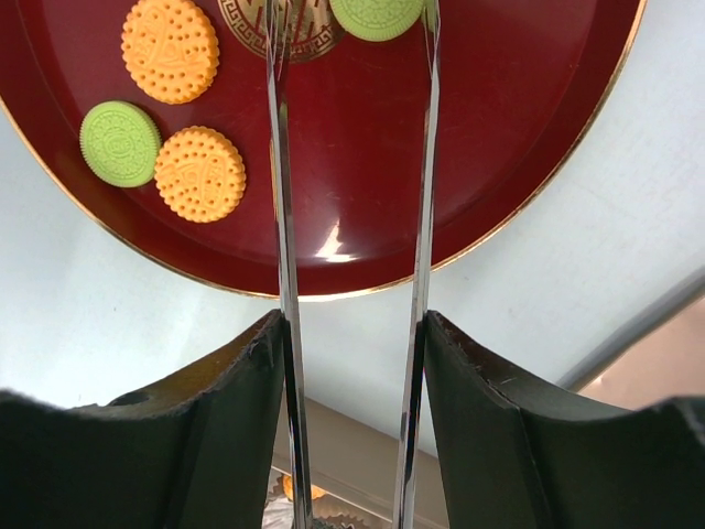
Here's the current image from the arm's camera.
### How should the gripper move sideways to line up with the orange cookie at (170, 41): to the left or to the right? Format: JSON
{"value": "left"}

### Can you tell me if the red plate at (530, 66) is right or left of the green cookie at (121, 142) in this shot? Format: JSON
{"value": "right"}

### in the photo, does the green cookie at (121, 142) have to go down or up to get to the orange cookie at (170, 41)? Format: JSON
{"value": "up"}

